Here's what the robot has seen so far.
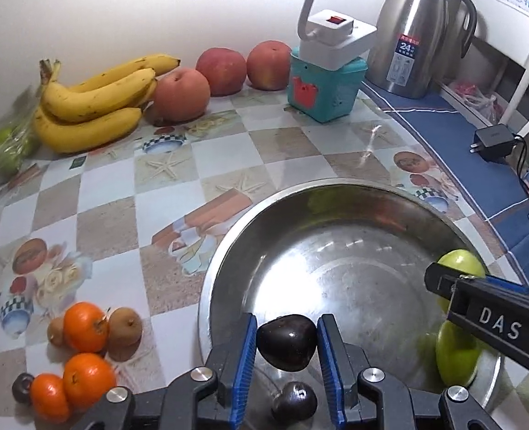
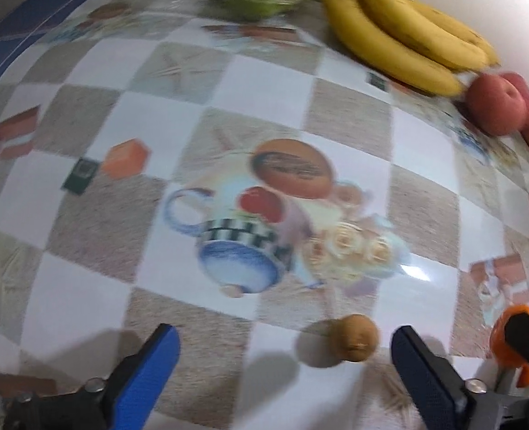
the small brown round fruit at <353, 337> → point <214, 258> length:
8 centimetres
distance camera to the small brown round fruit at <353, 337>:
12 centimetres
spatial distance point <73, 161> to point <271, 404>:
19 centimetres
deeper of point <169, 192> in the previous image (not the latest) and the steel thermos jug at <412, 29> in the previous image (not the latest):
The steel thermos jug at <412, 29> in the previous image (not the latest)
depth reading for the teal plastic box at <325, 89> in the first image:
31 centimetres
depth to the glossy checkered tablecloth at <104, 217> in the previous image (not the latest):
24 centimetres
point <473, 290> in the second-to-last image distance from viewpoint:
8 centimetres
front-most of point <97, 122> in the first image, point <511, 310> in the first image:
Point <511, 310> in the first image
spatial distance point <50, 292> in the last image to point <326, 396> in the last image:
16 centimetres
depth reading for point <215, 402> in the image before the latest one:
7 centimetres
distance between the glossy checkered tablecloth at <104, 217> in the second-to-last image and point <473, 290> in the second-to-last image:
28 centimetres
